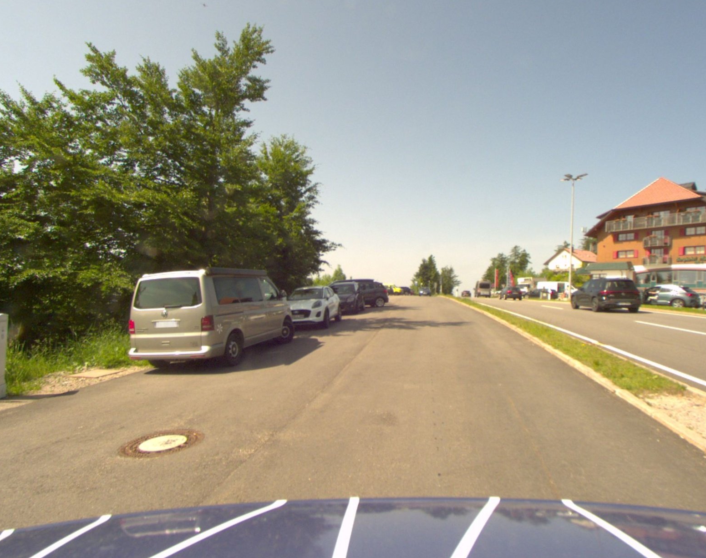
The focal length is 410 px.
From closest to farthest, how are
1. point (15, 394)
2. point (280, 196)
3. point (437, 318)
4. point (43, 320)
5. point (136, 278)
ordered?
point (15, 394) < point (136, 278) < point (43, 320) < point (437, 318) < point (280, 196)

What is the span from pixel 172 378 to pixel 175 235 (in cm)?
551

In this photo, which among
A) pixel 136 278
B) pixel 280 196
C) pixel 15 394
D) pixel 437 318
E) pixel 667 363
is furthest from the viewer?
pixel 280 196

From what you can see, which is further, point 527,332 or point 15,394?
point 527,332

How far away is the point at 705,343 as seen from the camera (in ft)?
33.1

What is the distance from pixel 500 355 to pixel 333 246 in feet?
54.1

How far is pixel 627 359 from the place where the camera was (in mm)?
8262

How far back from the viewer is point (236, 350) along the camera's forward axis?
8.42 metres

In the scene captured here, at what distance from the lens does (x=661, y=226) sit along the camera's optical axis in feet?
211

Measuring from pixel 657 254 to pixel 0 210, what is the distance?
76210 millimetres

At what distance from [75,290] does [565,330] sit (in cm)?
1464

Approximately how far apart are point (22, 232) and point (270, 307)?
6.60 m

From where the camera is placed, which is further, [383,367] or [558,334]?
[558,334]

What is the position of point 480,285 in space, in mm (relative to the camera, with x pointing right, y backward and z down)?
(19087, -62194, 1007)

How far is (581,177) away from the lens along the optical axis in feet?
115

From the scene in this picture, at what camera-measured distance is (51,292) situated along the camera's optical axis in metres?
12.5

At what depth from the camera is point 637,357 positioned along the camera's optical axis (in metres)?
8.32

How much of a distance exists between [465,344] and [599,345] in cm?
313

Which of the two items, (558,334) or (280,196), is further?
(280,196)

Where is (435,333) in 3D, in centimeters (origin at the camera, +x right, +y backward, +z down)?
(255, -1279, 172)

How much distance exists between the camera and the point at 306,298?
52.8 feet

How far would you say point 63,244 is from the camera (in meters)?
13.2

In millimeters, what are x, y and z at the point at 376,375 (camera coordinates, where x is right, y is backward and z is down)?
(412, -7455, 1763)
